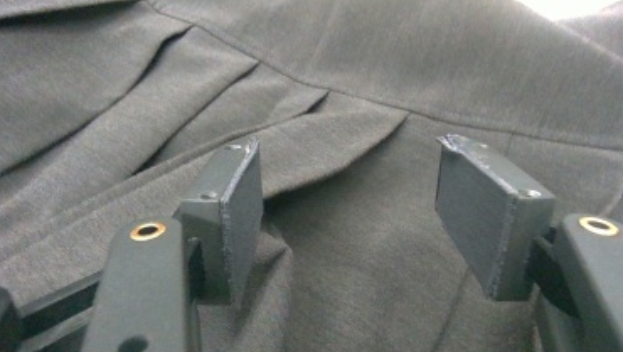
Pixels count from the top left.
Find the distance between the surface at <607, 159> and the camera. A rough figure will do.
16 cm

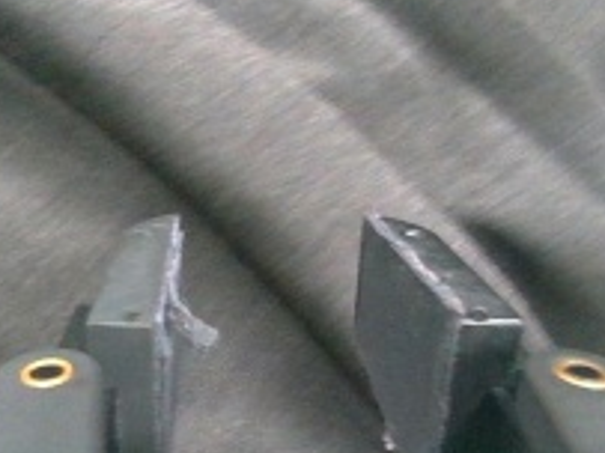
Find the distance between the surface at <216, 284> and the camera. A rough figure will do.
20 cm

